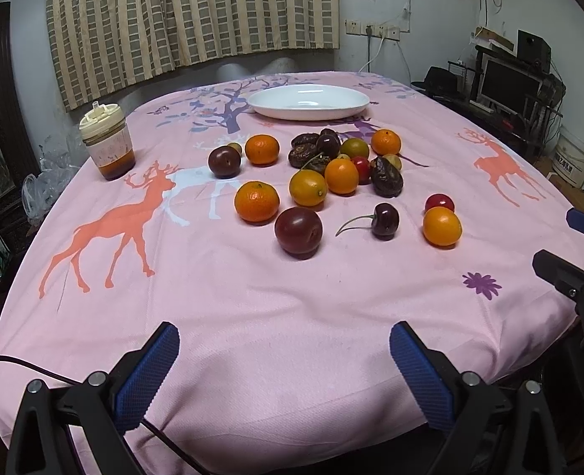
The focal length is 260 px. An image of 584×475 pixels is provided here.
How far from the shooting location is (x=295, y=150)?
0.321 metres

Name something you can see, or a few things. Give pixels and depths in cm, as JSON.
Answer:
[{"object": "empty white plate", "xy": [308, 101], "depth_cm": 54.2}, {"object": "dark plum", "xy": [298, 231], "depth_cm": 19.7}, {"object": "cherry", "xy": [386, 220], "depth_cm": 21.2}, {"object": "pink deer-print cloth", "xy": [246, 313], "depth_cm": 16.9}, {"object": "cream lid", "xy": [101, 120], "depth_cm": 28.3}]

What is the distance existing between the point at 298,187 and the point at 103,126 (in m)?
0.320

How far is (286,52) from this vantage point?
106.1 centimetres

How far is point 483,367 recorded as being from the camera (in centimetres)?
12.1

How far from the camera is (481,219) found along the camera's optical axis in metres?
0.237

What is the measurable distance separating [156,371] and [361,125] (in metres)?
0.467

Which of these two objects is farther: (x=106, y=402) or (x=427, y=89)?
(x=427, y=89)

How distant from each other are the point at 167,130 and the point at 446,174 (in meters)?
0.525

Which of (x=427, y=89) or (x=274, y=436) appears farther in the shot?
(x=427, y=89)

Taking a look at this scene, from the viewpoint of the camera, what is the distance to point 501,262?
0.597ft

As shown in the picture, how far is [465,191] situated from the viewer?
0.276 meters

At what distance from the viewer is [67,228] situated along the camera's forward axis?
0.261 metres

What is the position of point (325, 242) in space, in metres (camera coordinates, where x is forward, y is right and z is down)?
(0.224, 0.029, 0.004)

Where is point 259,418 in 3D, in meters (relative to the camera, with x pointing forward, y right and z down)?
(0.111, -0.017, 0.095)

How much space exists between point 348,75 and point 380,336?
92.3cm

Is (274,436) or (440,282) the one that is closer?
(274,436)

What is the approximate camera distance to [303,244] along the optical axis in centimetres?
20.1
